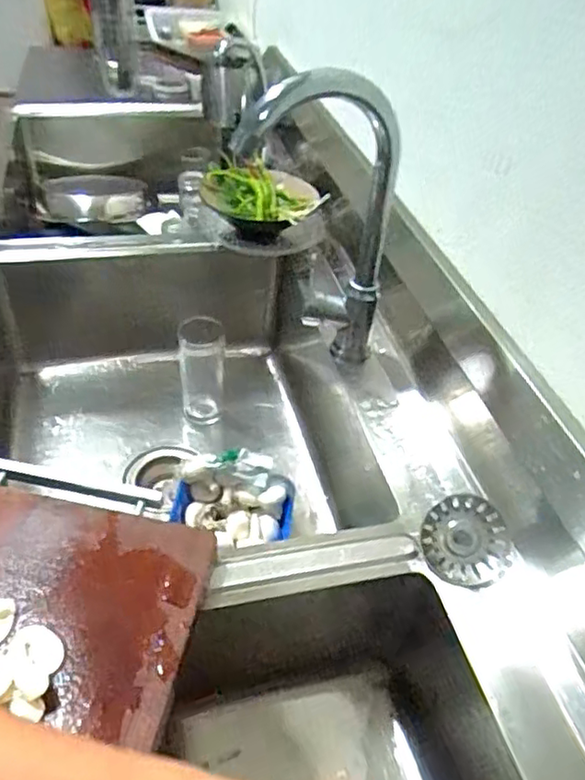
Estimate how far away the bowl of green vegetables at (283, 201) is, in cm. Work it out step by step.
Endpoints: (200, 196), (330, 196)
Physical size ≈ 19.7 cm
Size in pixels = 330 − 200 = 130 px
Focal length ≈ 620 px
Depth = focal length × physical size ÷ size in pixels = 620 × 19.7 ÷ 130 = 94.0 cm
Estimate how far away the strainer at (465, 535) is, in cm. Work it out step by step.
Endpoints: (466, 493), (467, 588)
Physical size ≈ 8.3 cm
Size in pixels = √((467 − 466)² + (588 − 493)²) = 95 px
Depth = focal length × physical size ÷ size in pixels = 620 × 8.3 ÷ 95 = 54.2 cm
